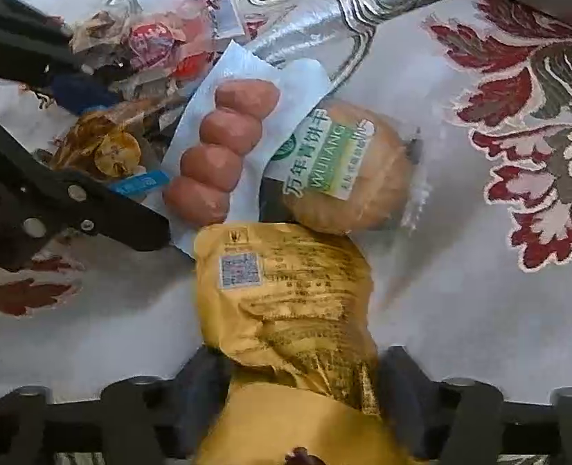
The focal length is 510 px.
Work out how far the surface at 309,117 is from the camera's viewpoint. 18 cm.
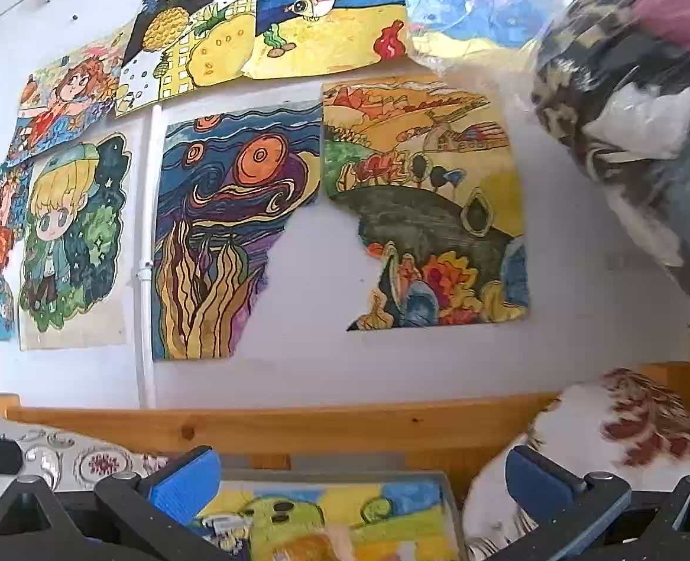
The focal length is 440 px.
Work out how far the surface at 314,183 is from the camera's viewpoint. 60 cm.
